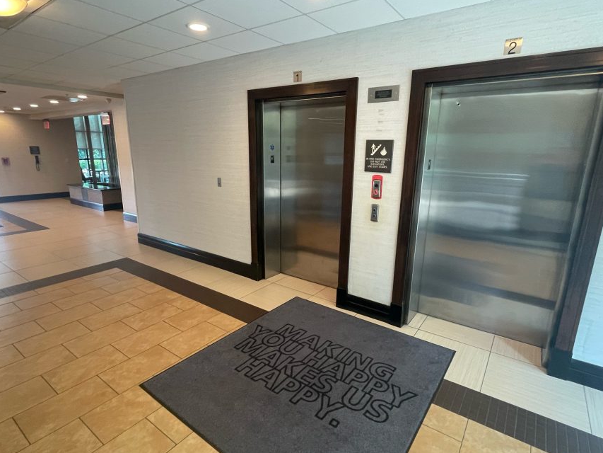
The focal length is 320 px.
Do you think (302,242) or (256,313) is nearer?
(256,313)

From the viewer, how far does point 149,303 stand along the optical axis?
3.71 meters

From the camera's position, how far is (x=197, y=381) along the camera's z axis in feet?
8.02

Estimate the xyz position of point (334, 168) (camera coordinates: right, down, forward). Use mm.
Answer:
(400, -710, 3934)

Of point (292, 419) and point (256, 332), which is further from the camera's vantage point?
point (256, 332)

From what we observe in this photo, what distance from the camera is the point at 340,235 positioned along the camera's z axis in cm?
361

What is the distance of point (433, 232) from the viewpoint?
330 centimetres

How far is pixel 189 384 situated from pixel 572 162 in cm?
350

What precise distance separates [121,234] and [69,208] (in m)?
4.25

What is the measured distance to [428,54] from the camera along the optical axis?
2.75 metres

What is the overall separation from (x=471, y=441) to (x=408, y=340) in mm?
1095

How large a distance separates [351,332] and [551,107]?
2.57 m

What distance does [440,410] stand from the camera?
2212 millimetres

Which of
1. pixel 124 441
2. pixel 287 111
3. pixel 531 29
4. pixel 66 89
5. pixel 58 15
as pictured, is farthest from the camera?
pixel 66 89

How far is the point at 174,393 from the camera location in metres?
2.32

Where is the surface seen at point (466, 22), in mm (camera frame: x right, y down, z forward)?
(1303, -1602, 2554)

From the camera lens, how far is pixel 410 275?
3230 mm

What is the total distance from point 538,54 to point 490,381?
2.49 m

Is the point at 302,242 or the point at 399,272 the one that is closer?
the point at 399,272

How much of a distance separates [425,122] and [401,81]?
431mm

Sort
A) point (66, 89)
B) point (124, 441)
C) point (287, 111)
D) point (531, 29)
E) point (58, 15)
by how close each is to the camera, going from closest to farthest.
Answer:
1. point (124, 441)
2. point (531, 29)
3. point (58, 15)
4. point (287, 111)
5. point (66, 89)

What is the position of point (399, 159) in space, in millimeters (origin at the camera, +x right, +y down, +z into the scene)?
(925, -624, 3019)

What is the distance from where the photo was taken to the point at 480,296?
10.4 feet
